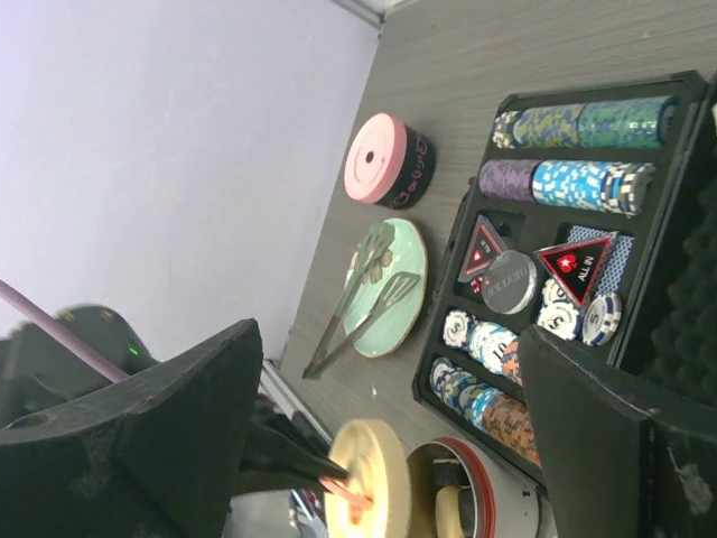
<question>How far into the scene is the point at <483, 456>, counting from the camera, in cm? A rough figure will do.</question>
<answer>41cm.</answer>
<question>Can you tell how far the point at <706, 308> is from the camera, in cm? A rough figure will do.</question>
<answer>27cm.</answer>
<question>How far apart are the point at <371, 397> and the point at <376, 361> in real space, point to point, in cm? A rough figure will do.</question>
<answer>5cm.</answer>
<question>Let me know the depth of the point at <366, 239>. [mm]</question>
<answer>738mm.</answer>
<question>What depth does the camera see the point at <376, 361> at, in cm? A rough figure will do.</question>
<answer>68cm.</answer>
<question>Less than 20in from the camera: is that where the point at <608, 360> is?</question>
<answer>Yes.</answer>
